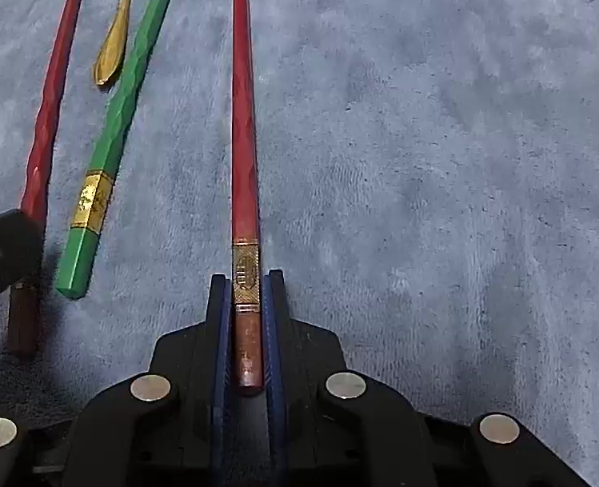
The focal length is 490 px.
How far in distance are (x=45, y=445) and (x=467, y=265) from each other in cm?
10.8

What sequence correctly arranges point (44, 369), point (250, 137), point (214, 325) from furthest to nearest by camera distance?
point (250, 137) → point (44, 369) → point (214, 325)

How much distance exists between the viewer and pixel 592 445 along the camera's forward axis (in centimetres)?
10.5

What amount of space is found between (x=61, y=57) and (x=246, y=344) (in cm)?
13.7

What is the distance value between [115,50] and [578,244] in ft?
0.568

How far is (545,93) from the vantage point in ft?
0.485

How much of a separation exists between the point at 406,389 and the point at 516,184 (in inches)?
2.63

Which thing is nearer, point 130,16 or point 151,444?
point 151,444

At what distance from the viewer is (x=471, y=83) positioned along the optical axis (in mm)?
152

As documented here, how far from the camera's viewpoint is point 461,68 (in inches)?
6.09

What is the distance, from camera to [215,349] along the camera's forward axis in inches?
3.62

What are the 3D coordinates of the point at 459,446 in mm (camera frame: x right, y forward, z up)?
(26, 72, -33)

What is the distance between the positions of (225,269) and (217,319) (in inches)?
1.29

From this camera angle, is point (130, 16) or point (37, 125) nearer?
point (37, 125)

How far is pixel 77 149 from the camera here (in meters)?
0.155

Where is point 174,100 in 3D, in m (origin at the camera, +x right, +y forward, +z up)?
(-0.042, 0.159, 0.048)

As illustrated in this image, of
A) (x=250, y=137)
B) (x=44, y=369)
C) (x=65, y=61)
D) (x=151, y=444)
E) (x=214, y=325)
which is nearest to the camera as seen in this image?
(x=151, y=444)

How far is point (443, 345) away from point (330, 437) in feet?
0.187

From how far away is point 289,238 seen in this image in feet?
0.448

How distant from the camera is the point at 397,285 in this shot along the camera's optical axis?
12.9 centimetres

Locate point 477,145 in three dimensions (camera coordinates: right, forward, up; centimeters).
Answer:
(5.5, 14.2, 2.8)

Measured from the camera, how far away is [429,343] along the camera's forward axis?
12.2 centimetres

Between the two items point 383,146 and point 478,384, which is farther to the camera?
point 383,146
